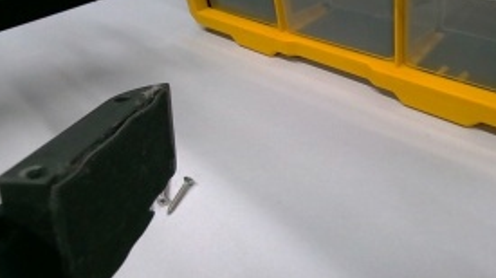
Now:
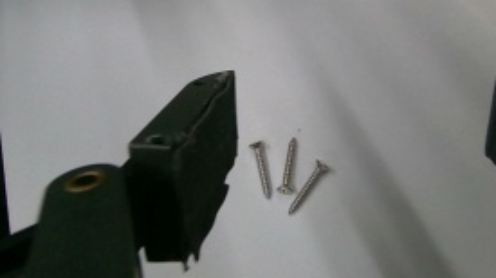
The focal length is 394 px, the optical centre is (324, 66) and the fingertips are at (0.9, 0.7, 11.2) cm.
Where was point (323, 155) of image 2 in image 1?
[189, 177]
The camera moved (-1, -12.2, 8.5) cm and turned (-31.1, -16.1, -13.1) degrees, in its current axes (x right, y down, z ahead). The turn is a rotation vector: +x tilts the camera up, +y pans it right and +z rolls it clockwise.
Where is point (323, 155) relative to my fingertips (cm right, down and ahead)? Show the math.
In image 1: (189, 177)
Lens distortion: small
Corrected for the turn = (189, 177) rotated by (31.1, 16.1, 13.1) degrees = (309, -62)
Disparity in y = -62 - 155 = -217 px
Pixels from centre = -62 - 66 = -128 px
Depth = (focal length × move down - pixels from centre × move ahead) / disparity = (394 × (-12.2) - (-128) × 8.5) / (-217) = (-4806.8 - (-1088)) / (-217) = -3718.8 / (-217) = 17.1 cm
Right of the camera = (x - centre x) × depth / focal length = (323 - 324) × 17.1 / 394 = 0.0 cm
Down from the camera = (y - centre y) × depth / focal length = (155 - 66) × 17.1 / 394 = 3.9 cm
Offset = (right, down, depth) - fingertips = (0.0, 3.9, 17.1) - (0.9, 0.7, 11.2) = (-0.9, 3.2, 5.9) cm
Between the fingers? no
